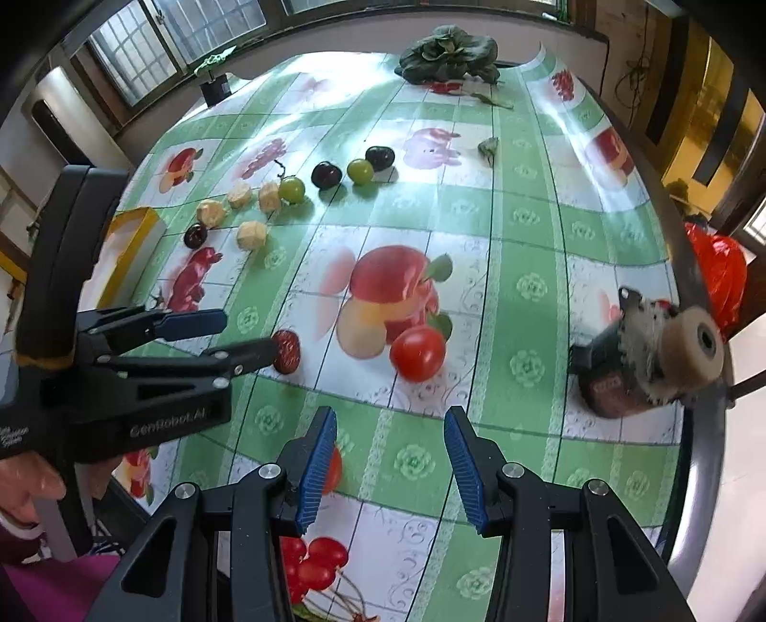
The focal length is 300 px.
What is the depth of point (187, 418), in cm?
9.2
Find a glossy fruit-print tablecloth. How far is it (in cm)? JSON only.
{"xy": [526, 229], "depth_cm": 20.2}
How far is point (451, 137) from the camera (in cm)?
26.3
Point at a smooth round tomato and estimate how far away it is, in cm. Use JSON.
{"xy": [418, 353], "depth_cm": 15.7}
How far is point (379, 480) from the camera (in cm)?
15.8
